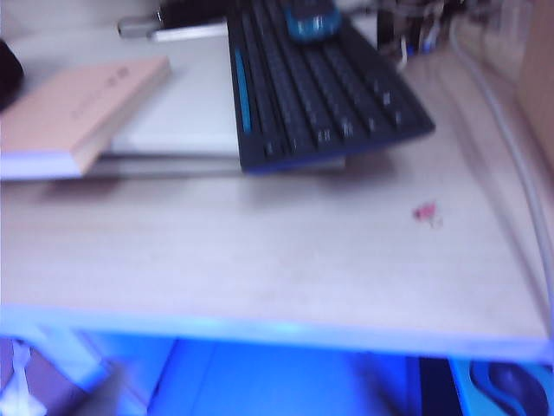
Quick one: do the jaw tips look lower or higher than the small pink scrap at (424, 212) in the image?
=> lower
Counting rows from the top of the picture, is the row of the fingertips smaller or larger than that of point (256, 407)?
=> smaller
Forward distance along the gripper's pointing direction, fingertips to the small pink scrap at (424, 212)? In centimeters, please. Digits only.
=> 20.9
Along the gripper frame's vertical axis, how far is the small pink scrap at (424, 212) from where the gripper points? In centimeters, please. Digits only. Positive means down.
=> 8.9
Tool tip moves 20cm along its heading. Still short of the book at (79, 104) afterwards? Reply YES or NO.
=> YES
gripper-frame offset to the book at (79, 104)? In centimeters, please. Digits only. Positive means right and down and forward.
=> [-21.4, 4.6, 35.0]
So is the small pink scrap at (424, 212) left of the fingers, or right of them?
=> right
